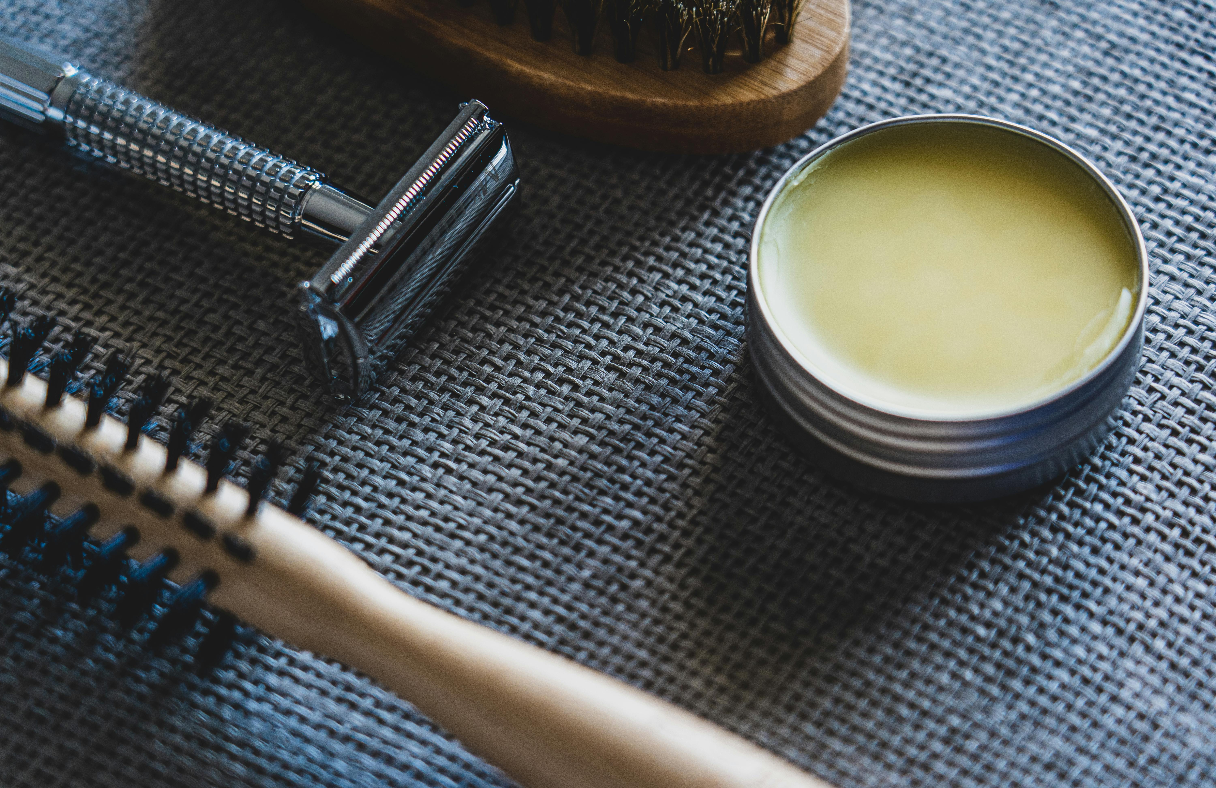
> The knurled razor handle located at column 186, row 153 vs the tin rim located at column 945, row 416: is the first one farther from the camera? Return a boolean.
true
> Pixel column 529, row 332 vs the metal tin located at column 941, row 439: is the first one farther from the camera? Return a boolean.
true
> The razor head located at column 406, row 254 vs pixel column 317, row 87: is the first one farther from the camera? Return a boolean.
false
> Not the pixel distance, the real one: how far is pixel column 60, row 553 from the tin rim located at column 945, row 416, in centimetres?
About 11.0 cm apart.
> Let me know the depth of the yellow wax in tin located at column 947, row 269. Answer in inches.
It's roughly 7.9 in from the lens.
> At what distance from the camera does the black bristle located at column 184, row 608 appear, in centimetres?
It's roughly 18.8 cm from the lens.
